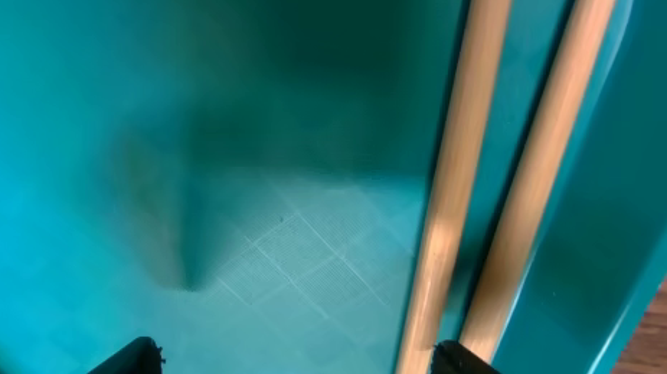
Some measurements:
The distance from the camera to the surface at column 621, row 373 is 120mm.
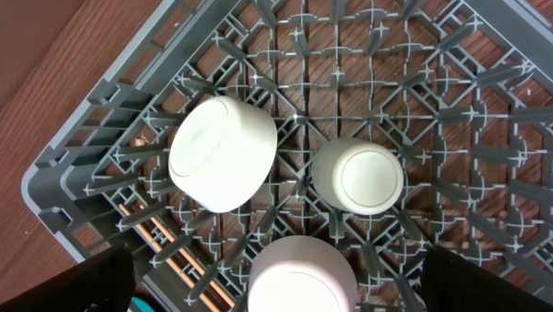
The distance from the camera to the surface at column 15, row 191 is 453mm.
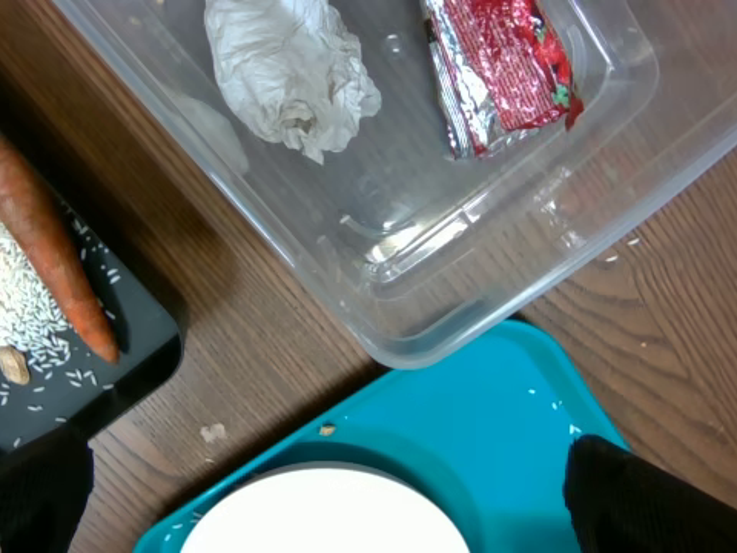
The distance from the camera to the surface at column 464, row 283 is 284mm.
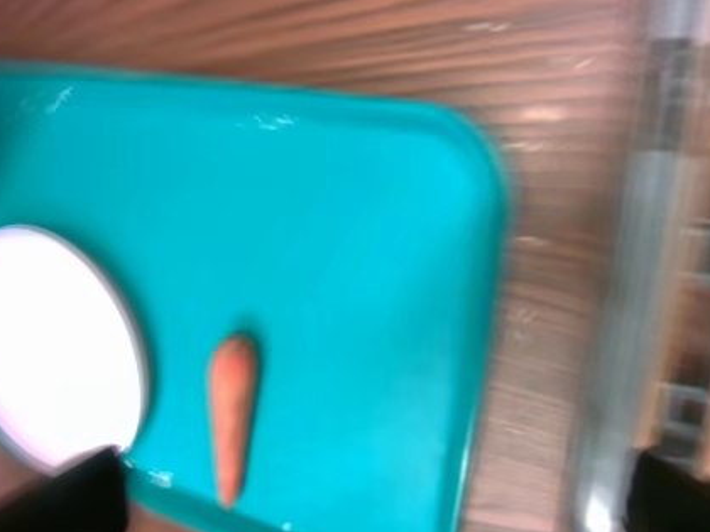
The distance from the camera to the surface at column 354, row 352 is 322mm.
